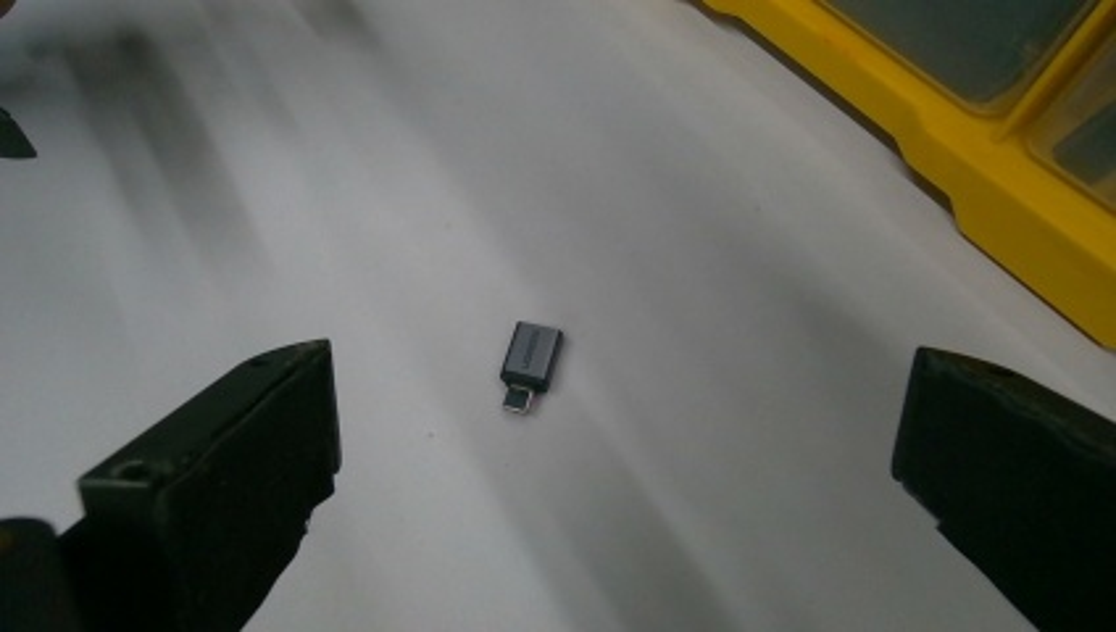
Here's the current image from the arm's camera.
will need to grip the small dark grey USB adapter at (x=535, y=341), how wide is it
0.015 metres.

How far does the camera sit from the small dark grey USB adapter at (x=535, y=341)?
0.171 metres.

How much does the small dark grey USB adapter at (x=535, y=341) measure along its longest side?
0.026 metres.

